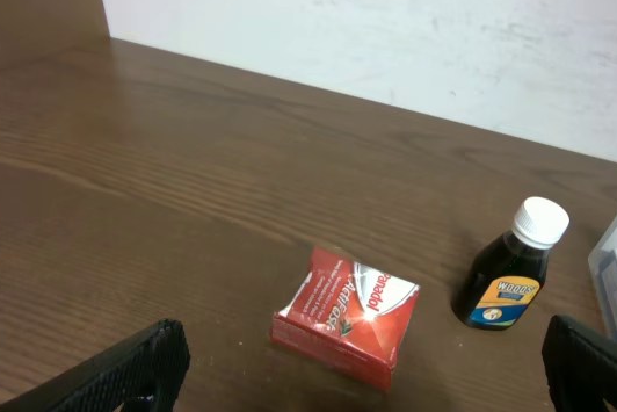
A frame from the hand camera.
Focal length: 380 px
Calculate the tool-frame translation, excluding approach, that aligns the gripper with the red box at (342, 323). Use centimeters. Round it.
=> In the gripper's frame, pointing the fingers straight at the red box at (342, 323) calls for a shift of 1 cm to the left and 10 cm down.
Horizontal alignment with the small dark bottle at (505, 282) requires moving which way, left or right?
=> Right.
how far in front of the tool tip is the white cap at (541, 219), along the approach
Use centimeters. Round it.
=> 13 cm.
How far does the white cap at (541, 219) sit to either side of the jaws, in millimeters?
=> I'd say 115 mm to the right.
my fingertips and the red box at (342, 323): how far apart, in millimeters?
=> That's about 153 mm.
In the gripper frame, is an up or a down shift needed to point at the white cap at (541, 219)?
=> For pointing at the white cap at (541, 219), the required vertical shift in the gripper frame is down.
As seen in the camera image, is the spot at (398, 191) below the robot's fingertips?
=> No.
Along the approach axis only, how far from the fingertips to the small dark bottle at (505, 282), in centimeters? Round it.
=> 14 cm forward.
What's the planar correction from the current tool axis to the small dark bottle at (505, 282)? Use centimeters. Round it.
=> It's 10 cm to the right and 9 cm down.
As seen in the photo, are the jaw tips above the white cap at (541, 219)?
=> No.
